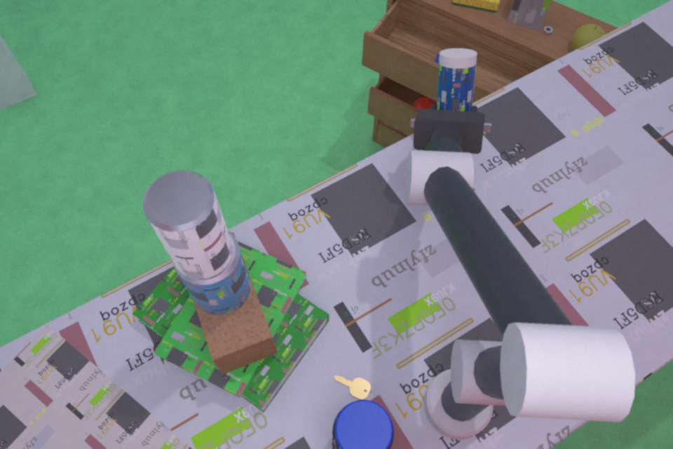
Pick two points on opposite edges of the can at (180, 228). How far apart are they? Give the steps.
Real size ≈ 6.2 cm
Opposite edges: (160, 239), (219, 209)
Apparent size = sqrt((219 - 160)^2 + (239 - 209)^2) = 66 px
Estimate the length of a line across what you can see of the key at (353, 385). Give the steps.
Real size ≈ 5.0 cm
Opposite edges: (334, 377), (368, 392)
Apparent size = sqrt((368 - 334)^2 + (392 - 377)^2) = 37 px
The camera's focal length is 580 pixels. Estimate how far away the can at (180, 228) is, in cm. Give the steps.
Distance from the camera = focal length * real size / apparent size = 580 * 6.2 / 66 = 54.5 cm
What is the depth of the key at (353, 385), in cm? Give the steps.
Distance from the camera = focal length * real size / apparent size = 580 * 5.0 / 37 = 78.4 cm
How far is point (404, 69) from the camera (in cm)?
140.4
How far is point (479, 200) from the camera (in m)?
0.61
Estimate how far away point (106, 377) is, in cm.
80.5
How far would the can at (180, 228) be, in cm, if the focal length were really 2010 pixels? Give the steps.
Distance from the camera = focal length * real size / apparent size = 2010 * 6.2 / 66 = 188.8 cm
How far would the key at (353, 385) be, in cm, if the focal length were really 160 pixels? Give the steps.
Distance from the camera = focal length * real size / apparent size = 160 * 5.0 / 37 = 21.6 cm
